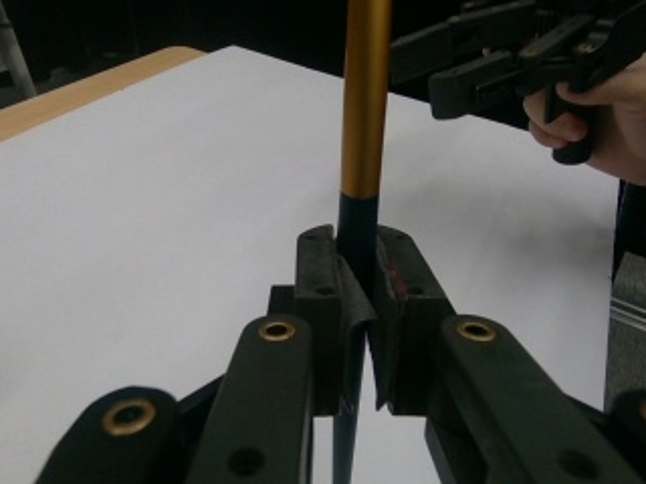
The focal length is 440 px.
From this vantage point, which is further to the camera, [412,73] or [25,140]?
[25,140]

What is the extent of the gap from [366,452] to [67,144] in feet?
1.182

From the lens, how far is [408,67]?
0.880ft

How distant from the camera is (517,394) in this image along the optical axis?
5.8cm

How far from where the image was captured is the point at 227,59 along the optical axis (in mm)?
563

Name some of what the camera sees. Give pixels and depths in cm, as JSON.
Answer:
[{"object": "pen", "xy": [364, 122], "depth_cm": 8.6}]

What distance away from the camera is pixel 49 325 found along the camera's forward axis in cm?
24.8

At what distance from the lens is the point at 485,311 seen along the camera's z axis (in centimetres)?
29.2

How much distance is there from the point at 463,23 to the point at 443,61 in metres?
0.023

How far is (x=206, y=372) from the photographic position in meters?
0.237

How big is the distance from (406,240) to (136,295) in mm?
218

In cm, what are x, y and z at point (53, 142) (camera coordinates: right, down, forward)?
(-24.4, -9.0, 38.5)

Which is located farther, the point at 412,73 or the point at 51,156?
the point at 51,156

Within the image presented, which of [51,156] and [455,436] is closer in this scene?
[455,436]

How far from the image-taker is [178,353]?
0.800ft

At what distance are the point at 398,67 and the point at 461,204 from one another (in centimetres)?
15.2

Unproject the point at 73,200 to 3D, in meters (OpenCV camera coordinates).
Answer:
(-0.193, -0.032, 0.332)

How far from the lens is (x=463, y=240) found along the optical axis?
0.344 meters
